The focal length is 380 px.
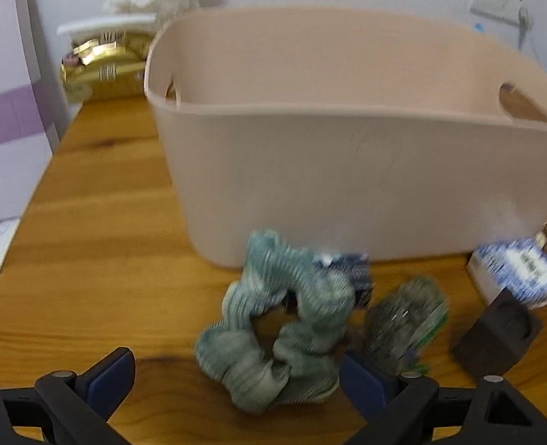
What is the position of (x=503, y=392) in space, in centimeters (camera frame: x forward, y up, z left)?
(7.9, -4.2, -6.2)

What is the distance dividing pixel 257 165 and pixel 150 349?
0.384 ft

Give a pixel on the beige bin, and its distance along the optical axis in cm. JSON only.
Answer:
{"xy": [364, 172], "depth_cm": 17.1}

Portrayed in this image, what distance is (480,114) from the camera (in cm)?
33.0

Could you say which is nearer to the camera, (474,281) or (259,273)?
(259,273)

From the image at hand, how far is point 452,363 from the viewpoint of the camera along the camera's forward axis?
0.622 ft

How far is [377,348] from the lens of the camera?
16.5cm

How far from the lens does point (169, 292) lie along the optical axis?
22.3 centimetres

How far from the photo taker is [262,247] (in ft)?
0.565

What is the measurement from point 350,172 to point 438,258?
0.391 feet

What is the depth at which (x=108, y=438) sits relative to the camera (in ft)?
0.198

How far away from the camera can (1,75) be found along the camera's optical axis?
17.77 inches

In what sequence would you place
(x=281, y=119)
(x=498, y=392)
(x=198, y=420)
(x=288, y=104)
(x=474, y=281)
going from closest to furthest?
(x=498, y=392)
(x=281, y=119)
(x=198, y=420)
(x=474, y=281)
(x=288, y=104)

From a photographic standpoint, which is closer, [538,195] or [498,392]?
[498,392]

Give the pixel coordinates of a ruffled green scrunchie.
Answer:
[278,334]

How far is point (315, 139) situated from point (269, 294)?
0.078m

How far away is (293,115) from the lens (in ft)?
0.476

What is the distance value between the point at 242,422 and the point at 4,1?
631mm

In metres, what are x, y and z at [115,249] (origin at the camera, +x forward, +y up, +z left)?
(0.247, -0.017, 0.110)
